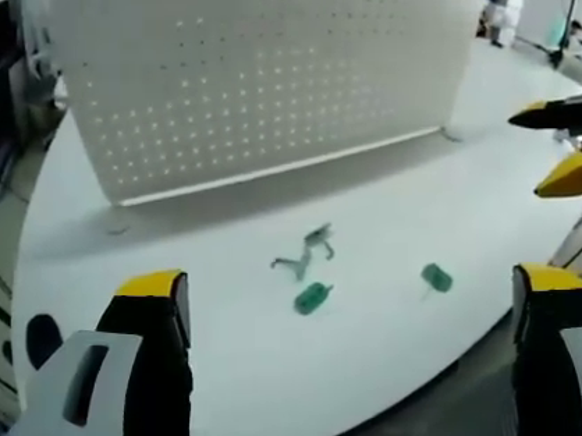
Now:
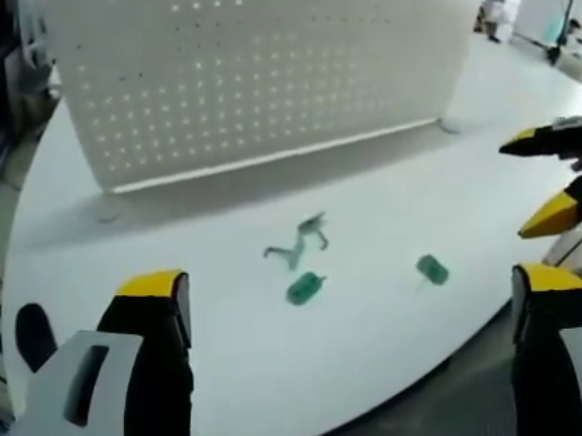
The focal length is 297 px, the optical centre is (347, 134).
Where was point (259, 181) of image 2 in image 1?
[266, 193]
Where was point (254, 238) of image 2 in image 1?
[261, 250]
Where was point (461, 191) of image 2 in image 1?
[465, 199]
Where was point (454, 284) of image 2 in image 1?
[458, 291]
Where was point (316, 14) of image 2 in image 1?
[319, 28]
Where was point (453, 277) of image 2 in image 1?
[457, 284]
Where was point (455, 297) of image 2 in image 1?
[460, 303]
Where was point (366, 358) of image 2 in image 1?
[373, 365]
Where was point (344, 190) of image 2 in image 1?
[349, 200]
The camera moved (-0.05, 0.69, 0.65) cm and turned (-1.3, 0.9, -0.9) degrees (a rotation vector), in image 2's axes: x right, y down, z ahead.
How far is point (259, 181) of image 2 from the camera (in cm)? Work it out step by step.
Same point in image 1: (266, 193)
Lens distortion: small
With the camera's turn undone = (266, 193) rotated by (1.3, -0.9, 0.9) degrees = (260, 185)
Disparity in y = 185 − 181 = 4 px, too small to triangulate
Depth by eye ≈ 42.9 cm
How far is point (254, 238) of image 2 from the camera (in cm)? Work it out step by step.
Same point in image 1: (261, 250)
Lens distortion: too large to triangulate
Depth by eye ≈ 34.4 cm
